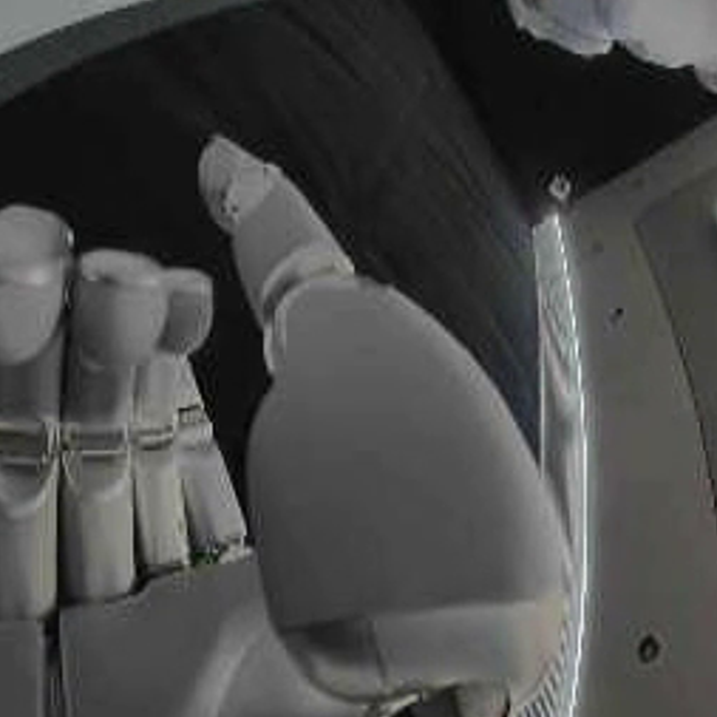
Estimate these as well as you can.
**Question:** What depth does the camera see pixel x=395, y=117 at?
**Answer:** Pixel x=395, y=117 is at a depth of 147.9 cm.

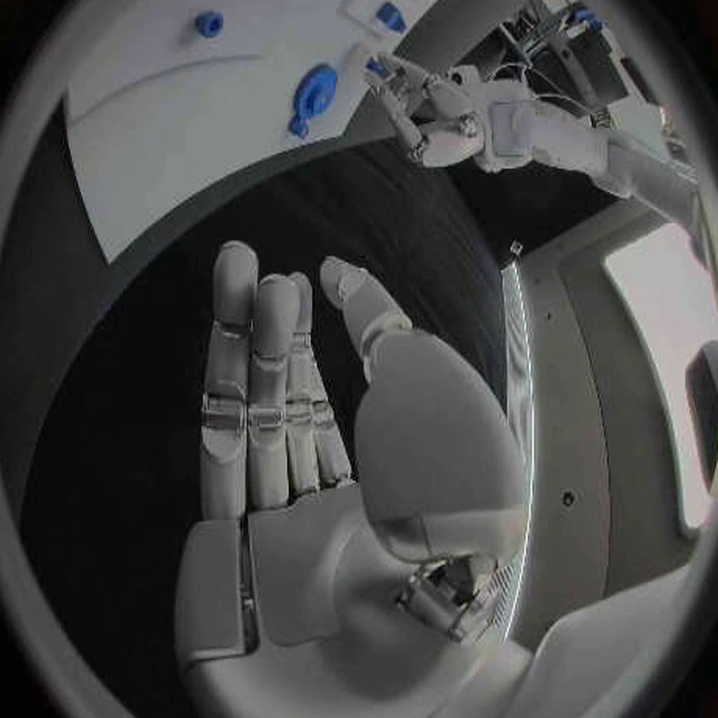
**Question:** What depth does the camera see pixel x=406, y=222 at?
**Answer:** Pixel x=406, y=222 is at a depth of 117.5 cm.

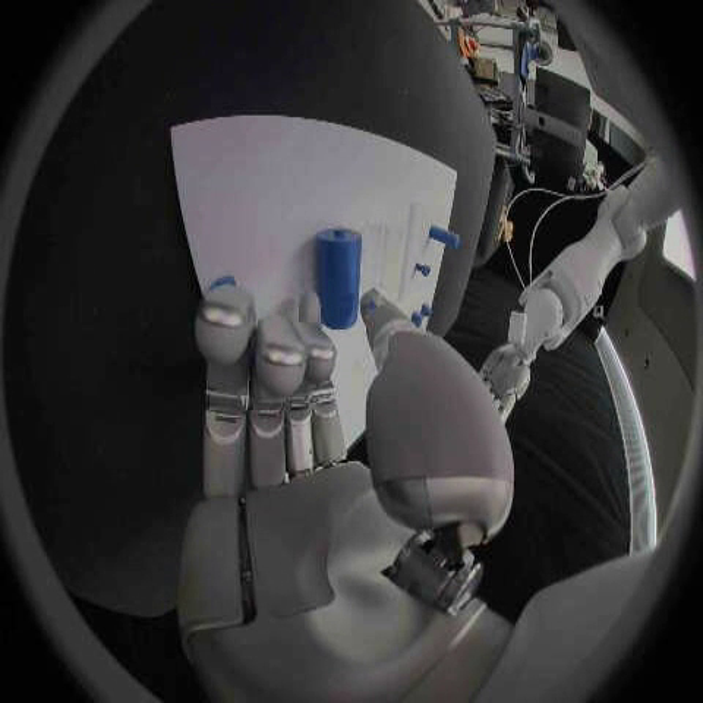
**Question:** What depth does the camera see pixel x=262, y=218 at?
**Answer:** Pixel x=262, y=218 is at a depth of 10.4 cm.

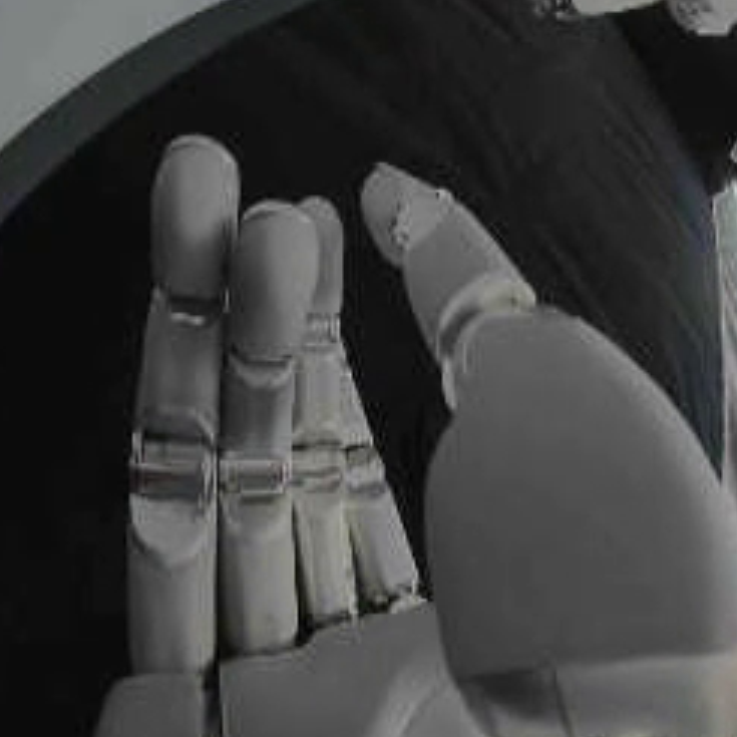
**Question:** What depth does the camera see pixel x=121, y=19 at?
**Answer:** Pixel x=121, y=19 is at a depth of 15.0 cm.

